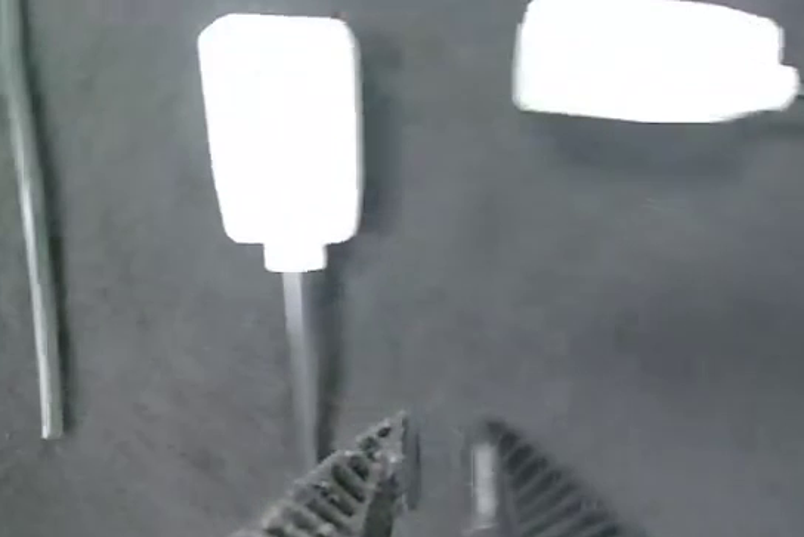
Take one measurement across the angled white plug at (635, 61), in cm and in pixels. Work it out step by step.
True size ≈ 6.0 cm
Opposite edges: (515, 61), (781, 61)
Apparent size = 781 - 515 = 266 px
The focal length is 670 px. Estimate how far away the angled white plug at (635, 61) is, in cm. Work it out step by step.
Depth = focal length · true size / apparent size = 670 · 6.0 / 266 = 15.1 cm
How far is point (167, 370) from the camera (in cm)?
18.6
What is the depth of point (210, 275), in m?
0.179
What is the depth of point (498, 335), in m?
0.184
